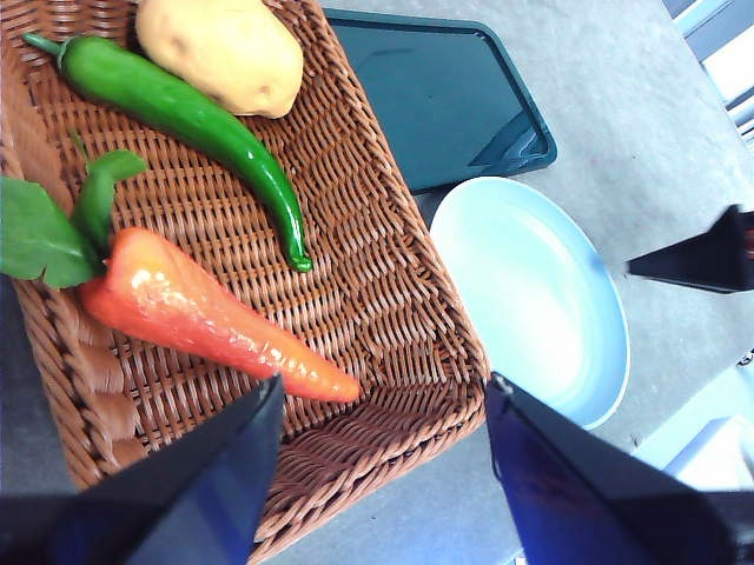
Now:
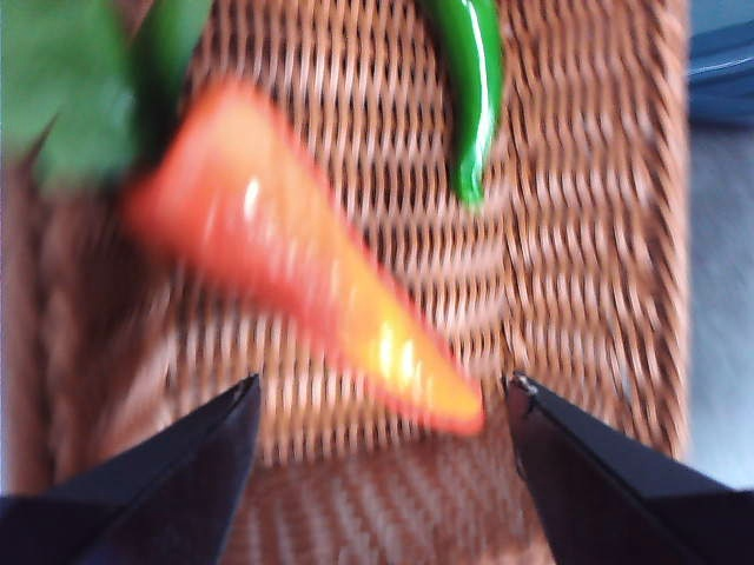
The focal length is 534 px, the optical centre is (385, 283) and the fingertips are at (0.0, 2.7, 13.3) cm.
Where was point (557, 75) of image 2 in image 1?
[329, 183]
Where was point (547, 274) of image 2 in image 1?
[371, 297]
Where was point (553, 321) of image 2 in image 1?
[387, 324]
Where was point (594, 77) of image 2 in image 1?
[347, 176]
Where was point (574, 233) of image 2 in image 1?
[375, 266]
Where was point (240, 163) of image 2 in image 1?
[161, 268]
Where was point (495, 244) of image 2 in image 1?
[333, 291]
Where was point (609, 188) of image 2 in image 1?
[382, 233]
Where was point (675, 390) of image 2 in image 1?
[467, 329]
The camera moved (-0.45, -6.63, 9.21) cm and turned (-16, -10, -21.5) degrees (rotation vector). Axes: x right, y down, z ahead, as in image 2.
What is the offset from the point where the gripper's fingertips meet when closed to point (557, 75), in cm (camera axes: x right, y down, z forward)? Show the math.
Match in image 1: (329, 183)
Lens distortion: small
With the camera's turn undone = (329, 183) rotated by (16, 10, 21.5) degrees = (495, 21)
Disparity in x = 495 - 557 = -62 px
Pixels from centre = 495 - 385 = 110 px
Depth = (focal length * move right - pixels from centre * move ahead) / disparity = (534 * (-0.45) - 110 * 9.21) / (-62) = (-240.3 - 1013.1) / (-62) = -1253.4 / (-62) = 20.2 cm
Right of the camera = (x - centre x) * depth / focal length = (557 - 385) * 20.2 / 534 = 6.5 cm
Down from the camera = (y - centre y) * depth / focal length = (75 - 283) * 20.2 / 534 = -7.9 cm
From the fingertips = (right, down, depth) - fingertips = (6.5, -7.9, 20.2) - (0.0, 2.7, 13.3) = (6.5, -10.6, 6.9) cm
Between the fingers? no
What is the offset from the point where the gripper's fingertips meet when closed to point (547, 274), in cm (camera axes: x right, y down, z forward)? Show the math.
Match in image 1: (371, 297)
Lens distortion: small
With the camera's turn undone = (371, 297) rotated by (16, 10, 21.5) degrees = (489, 159)
Disparity in y = 159 - 274 = -115 px
Pixels from centre = 159 - 283 = -124 px
Depth = (focal length * move down - pixels from centre * move ahead) / disparity = (534 * (-6.63) - (-124) * 9.21) / (-115) = (-3540.42 - (-1142.04)) / (-115) = -2398.38 / (-115) = 20.9 cm
Right of the camera = (x - centre x) * depth / focal length = (547 - 385) * 20.9 / 534 = 6.3 cm
Down from the camera = (y - centre y) * depth / focal length = (274 - 283) * 20.9 / 534 = -0.4 cm
From the fingertips = (right, down, depth) - fingertips = (6.3, -0.4, 20.9) - (0.0, 2.7, 13.3) = (6.3, -3.1, 7.6) cm
Between the fingers? no
